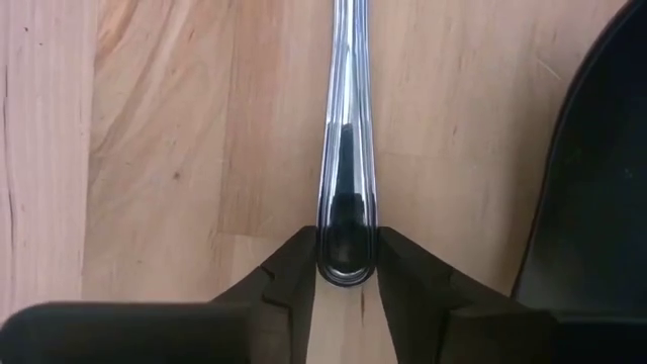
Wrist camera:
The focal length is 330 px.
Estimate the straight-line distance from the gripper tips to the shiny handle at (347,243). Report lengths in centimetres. Approximately 1.9 cm.
